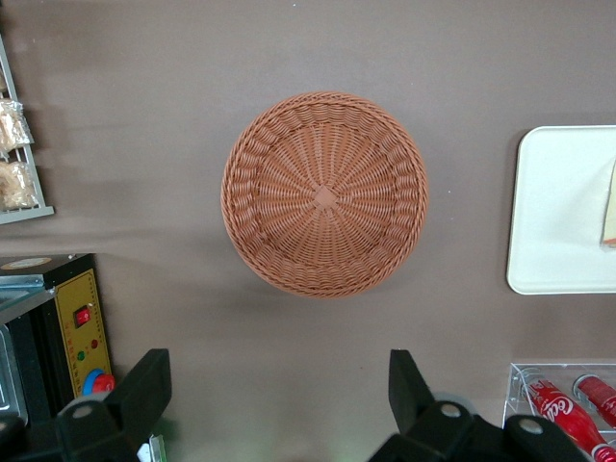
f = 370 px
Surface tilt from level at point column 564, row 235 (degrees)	1°
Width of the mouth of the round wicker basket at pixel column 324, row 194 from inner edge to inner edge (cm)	27.4 cm
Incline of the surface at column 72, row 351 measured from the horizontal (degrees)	87°
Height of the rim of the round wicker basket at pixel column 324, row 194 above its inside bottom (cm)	4.7 cm
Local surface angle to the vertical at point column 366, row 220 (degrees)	89°
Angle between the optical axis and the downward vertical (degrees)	11°
